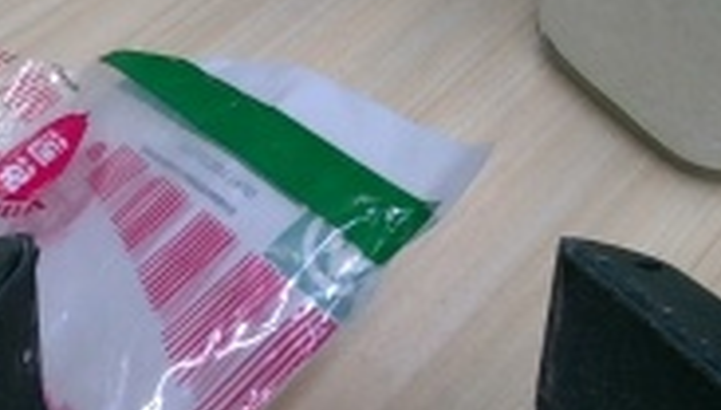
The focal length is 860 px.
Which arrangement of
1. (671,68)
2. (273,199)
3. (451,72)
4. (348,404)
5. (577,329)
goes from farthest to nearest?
(451,72) > (671,68) > (348,404) > (273,199) > (577,329)

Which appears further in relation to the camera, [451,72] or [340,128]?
[451,72]

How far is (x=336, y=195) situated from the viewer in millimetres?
136

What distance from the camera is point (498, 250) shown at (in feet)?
0.616

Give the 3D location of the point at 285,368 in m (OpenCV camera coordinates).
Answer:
(-0.011, 0.023, 0.120)

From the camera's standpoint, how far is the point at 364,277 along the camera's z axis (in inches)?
4.92

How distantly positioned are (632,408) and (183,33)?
0.600 ft

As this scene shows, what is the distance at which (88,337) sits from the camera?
12.8 cm

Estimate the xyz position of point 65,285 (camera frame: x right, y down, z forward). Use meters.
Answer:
(-0.048, 0.013, 0.134)

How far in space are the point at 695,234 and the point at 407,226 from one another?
0.291ft

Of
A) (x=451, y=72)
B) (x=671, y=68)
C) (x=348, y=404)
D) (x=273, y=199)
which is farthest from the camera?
(x=451, y=72)

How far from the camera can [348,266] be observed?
127mm

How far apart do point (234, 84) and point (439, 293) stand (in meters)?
0.060

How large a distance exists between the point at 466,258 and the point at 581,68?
0.058 metres

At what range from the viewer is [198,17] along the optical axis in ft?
0.791

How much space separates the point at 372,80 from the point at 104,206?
3.85 inches

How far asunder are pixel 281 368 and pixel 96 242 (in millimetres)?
41

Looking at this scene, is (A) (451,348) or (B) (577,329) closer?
(B) (577,329)

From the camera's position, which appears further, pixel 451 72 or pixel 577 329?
pixel 451 72

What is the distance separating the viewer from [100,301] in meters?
0.131

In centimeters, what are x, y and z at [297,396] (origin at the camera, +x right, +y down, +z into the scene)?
(-1.2, 3.7, 16.3)

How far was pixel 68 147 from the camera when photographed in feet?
0.511

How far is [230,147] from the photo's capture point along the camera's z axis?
0.146 meters
